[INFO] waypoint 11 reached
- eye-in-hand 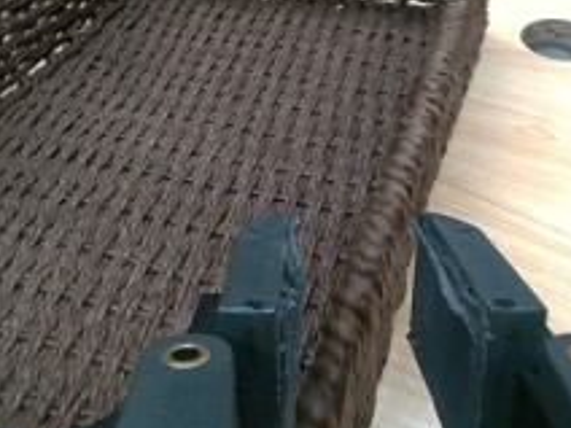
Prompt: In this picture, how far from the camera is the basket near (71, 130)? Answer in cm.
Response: 33cm

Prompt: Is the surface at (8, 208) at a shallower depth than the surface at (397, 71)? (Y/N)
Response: Y

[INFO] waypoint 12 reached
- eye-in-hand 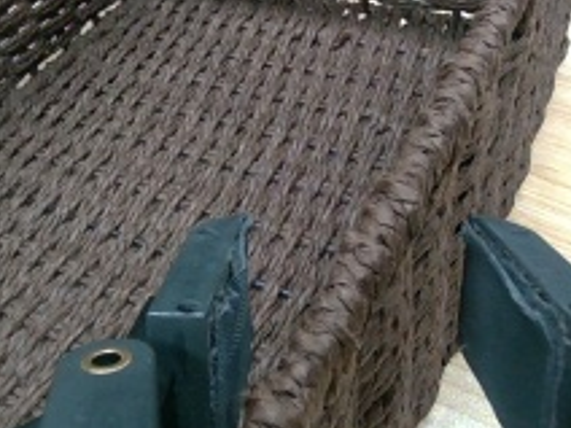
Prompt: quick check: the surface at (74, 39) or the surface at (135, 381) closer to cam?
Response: The surface at (135, 381)

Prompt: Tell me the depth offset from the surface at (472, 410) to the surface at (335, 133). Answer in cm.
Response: 7cm

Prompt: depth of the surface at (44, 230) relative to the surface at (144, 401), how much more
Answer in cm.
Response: 19cm

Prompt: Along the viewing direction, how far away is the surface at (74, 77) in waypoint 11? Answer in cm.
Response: 36cm

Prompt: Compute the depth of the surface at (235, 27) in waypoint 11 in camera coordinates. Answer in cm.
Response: 39cm

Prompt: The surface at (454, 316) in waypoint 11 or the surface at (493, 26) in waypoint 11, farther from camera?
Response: The surface at (493, 26) in waypoint 11

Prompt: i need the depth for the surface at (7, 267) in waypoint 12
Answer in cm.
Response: 24cm

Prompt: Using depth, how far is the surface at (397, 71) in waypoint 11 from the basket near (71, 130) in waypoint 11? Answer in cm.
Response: 19cm

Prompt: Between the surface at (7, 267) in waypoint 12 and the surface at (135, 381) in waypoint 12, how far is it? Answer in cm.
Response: 20cm

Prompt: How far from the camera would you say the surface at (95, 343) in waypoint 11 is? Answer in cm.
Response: 23cm

